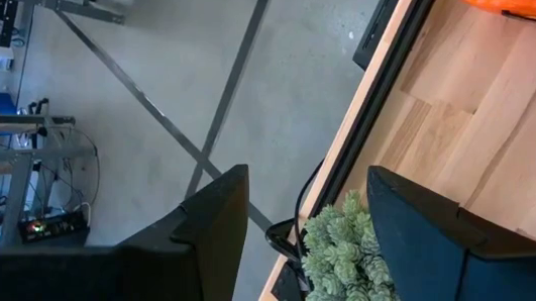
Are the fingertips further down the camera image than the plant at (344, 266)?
no
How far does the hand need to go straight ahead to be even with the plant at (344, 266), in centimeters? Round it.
approximately 13 cm
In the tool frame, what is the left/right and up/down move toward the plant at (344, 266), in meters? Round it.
right 0.05 m, then down 0.17 m
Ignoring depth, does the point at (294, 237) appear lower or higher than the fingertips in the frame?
lower
